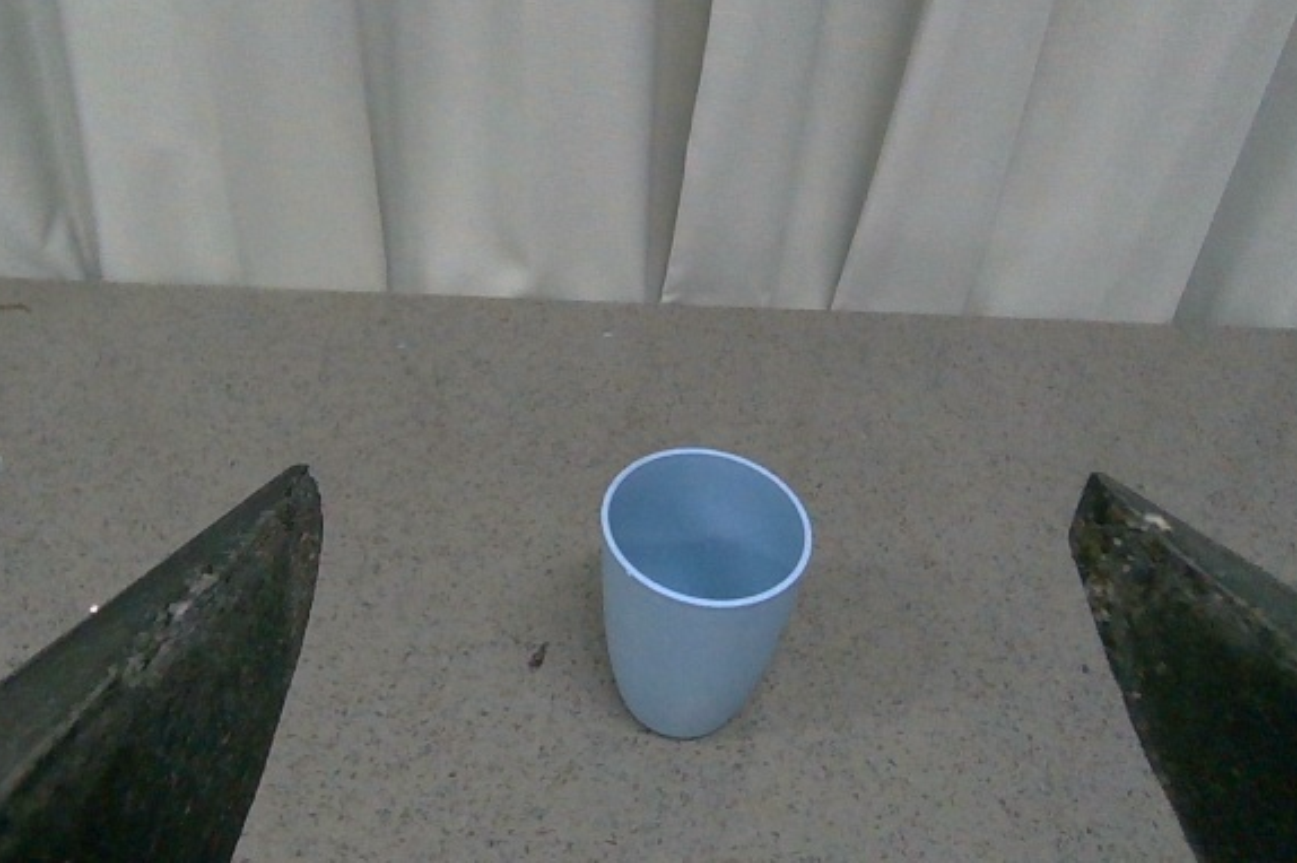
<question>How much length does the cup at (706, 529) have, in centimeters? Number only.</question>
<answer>11.4</answer>
